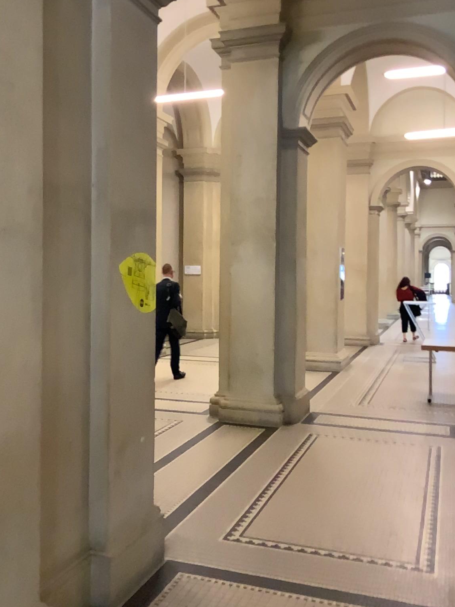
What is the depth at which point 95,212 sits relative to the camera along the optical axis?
10.1 ft

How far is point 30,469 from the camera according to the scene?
8.31ft

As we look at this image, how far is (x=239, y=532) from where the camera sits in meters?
4.03

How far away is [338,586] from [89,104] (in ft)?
9.02

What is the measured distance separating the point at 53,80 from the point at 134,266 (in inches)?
40.6

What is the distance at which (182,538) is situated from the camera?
392cm

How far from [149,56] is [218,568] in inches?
111

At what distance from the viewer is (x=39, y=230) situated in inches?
102

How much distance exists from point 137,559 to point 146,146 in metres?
2.19

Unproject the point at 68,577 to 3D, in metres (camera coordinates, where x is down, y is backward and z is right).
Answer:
(1.26, -2.96, -0.73)

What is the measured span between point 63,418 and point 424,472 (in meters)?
3.22

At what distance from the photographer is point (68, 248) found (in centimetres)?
290

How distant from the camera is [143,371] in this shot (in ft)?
11.4

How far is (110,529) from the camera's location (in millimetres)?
3176

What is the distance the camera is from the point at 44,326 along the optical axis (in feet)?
8.84

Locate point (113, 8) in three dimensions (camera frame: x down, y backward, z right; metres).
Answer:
(-1.46, -3.07, -0.56)

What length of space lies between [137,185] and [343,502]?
8.72 feet

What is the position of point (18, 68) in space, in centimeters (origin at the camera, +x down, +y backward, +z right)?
(-89, -235, -79)
